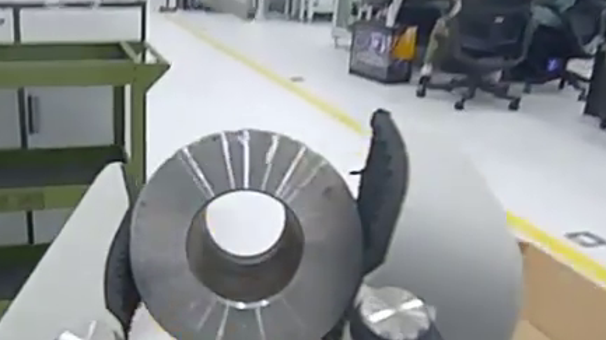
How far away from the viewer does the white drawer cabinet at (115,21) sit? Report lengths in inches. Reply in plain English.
Close to 72.0 inches.
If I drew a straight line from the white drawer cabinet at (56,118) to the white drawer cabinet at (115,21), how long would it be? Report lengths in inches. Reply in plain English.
It's about 12.4 inches.
